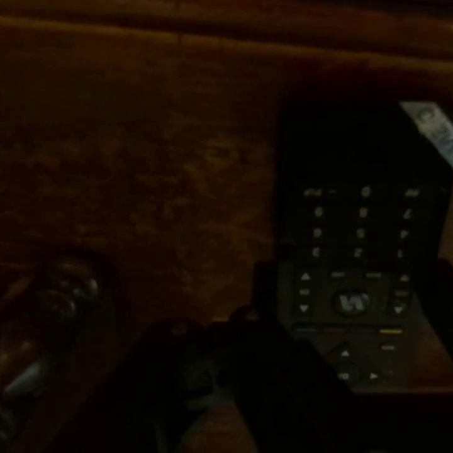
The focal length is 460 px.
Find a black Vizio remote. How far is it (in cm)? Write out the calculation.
Location: (369, 156)
Edge pixels: (277, 240), (437, 249)
Size in pixels = sqrt((437 - 277)^2 + (249 - 240)^2) = 160 px
Real size ≈ 5.1 cm
Distance from the camera = focal length * real size / size in pixels = 460 * 5.1 / 160 = 14.7 cm
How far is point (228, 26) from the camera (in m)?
0.14
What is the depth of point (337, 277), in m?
0.15
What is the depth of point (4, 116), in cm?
16.0
